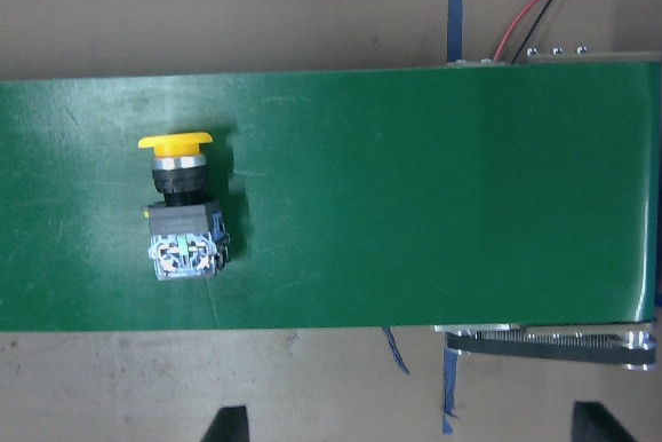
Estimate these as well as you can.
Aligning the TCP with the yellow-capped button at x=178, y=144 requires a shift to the left.
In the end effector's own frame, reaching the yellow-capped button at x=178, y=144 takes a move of 118 mm to the left, 86 mm up and 148 mm forward.
